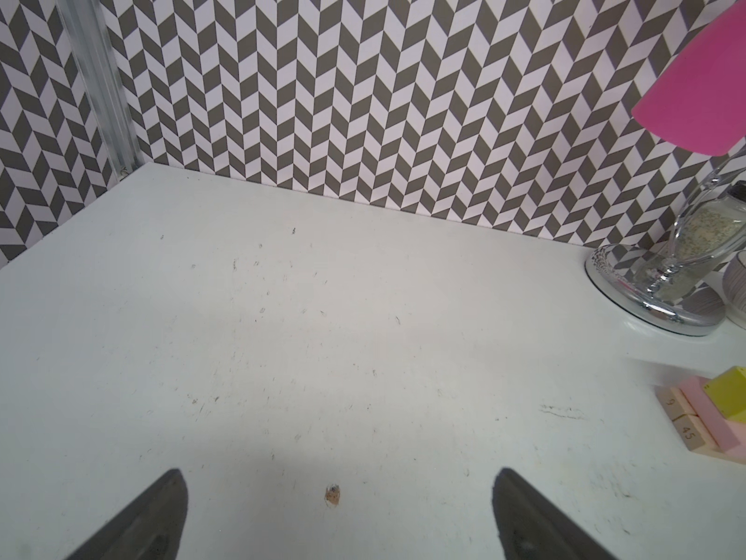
Question: Horizontal alignment with the small tan wood block at (670,395) requires moving which way, left or right?
a) left b) right
Answer: b

Question: How far in front of the end effector tip, along its axis, is the small tan wood block at (670,395)?
a) 23.0 centimeters b) 15.5 centimeters
Answer: b

